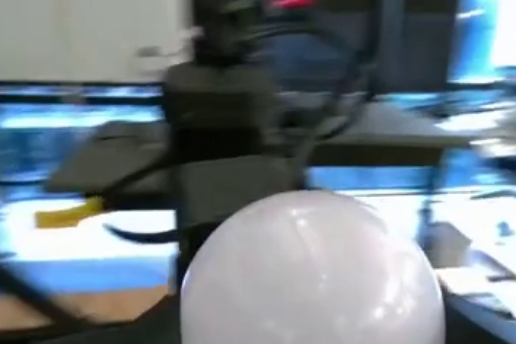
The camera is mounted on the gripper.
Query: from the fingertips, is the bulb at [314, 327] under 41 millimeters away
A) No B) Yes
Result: B)
